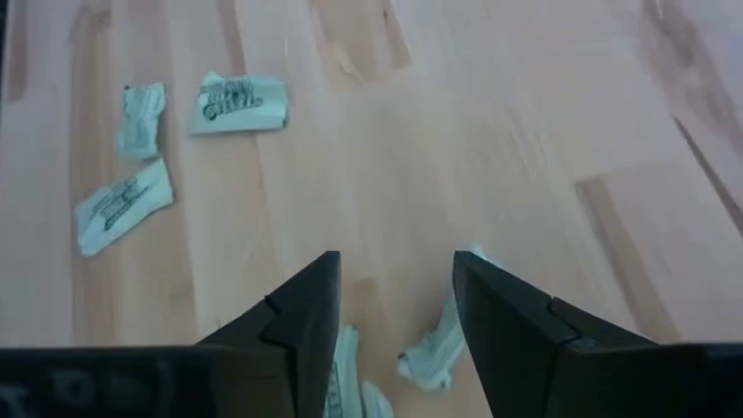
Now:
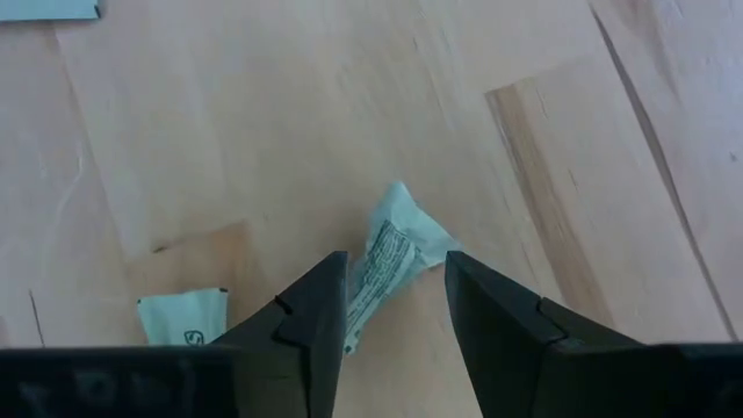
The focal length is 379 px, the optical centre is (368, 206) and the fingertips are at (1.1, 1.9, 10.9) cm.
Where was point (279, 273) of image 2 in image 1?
[396, 319]
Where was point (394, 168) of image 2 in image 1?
[492, 241]
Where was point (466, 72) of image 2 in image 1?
[557, 165]
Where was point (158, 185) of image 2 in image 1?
[313, 244]
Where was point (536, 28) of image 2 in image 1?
[621, 130]
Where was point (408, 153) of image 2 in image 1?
[505, 230]
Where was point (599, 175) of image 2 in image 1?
[689, 258]
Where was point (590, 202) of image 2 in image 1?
[681, 281]
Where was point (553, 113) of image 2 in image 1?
[639, 201]
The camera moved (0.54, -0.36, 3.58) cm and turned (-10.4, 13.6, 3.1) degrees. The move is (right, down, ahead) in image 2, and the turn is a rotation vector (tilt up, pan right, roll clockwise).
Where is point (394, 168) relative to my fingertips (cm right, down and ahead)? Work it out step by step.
Same point in image 1: (492, 241)
Lens distortion: small
Corrected for the turn = (492, 241) rotated by (10.4, -13.6, -3.1) degrees = (398, 168)
Disparity in x = 398 - 394 = 4 px, too small to triangulate
Estimated depth ≈ 12.3 cm
Right of the camera = (x - centre x) × depth / focal length = (394 - 368) × 12.3 / 379 = 0.8 cm
Down from the camera = (y - centre y) × depth / focal length = (168 - 206) × 12.3 / 379 = -1.2 cm
From the fingertips = (right, down, depth) - fingertips = (0.8, -1.2, 12.3) - (1.1, 1.9, 10.9) = (-0.3, -3.1, 1.4) cm
Between the fingers? no
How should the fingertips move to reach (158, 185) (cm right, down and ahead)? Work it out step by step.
Same point in image 1: (313, 244)
Lens distortion: small
Corrected for the turn = (313, 244) rotated by (10.4, -13.6, -3.1) degrees = (216, 181)
Disparity in x = 216 - 158 = 58 px
Pixels from centre = 216 - 368 = -152 px
Depth = (focal length × move right - pixels from centre × move ahead) / disparity = (379 × 0.54 - (-152) × 3.58) / 58 = (204.66 - (-544.16)) / 58 = 748.82 / 58 = 12.9 cm
Right of the camera = (x - centre x) × depth / focal length = (158 - 368) × 12.9 / 379 = -7.1 cm
Down from the camera = (y - centre y) × depth / focal length = (185 - 206) × 12.9 / 379 = -0.7 cm
From the fingertips = (right, down, depth) - fingertips = (-7.1, -0.7, 12.9) - (1.1, 1.9, 10.9) = (-8.2, -2.6, 2.0) cm
Between the fingers? no
